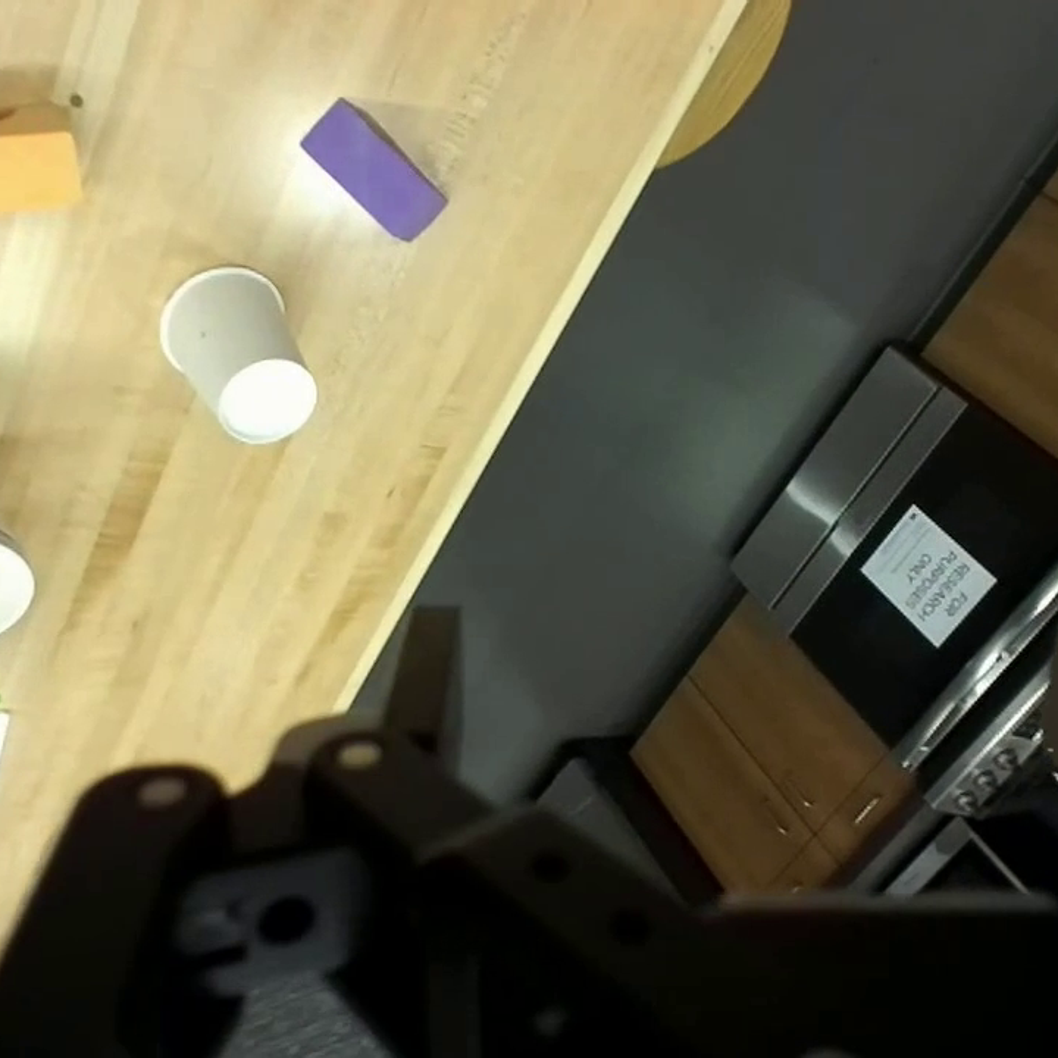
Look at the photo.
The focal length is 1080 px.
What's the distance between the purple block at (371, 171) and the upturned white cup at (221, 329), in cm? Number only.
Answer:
12.8
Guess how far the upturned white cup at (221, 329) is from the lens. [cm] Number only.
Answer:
62.0
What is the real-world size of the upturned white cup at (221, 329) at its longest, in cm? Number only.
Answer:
11.4
